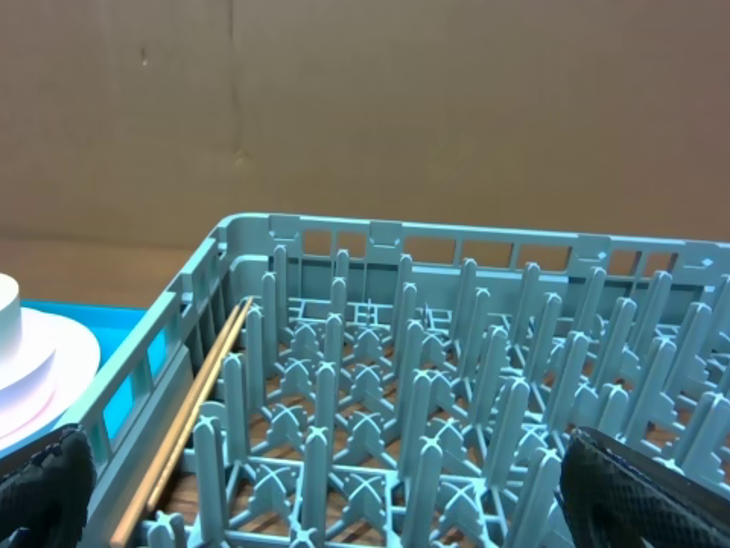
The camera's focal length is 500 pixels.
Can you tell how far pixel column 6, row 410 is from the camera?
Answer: 28.9 cm or so.
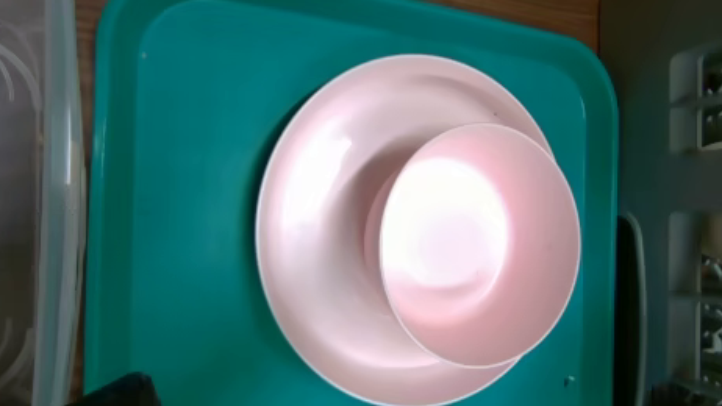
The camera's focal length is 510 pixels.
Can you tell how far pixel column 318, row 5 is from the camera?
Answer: 26.6 cm or so.
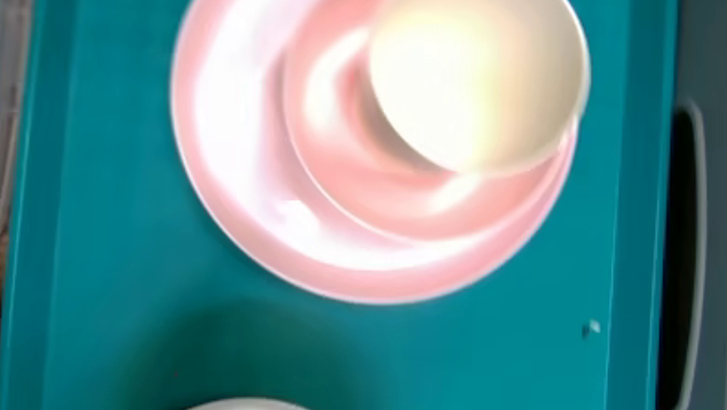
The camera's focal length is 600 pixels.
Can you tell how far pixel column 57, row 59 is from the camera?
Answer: 26.3 cm or so.
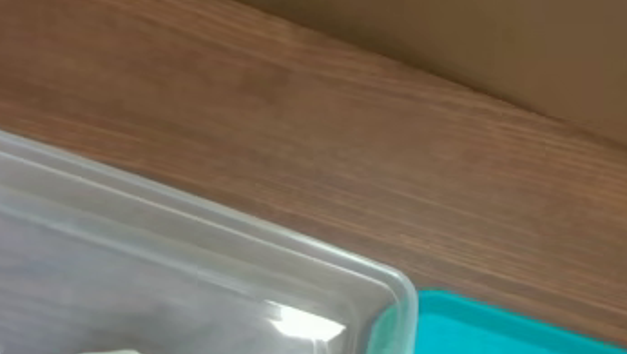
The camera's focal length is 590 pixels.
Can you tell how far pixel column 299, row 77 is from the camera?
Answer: 48.8 cm or so.
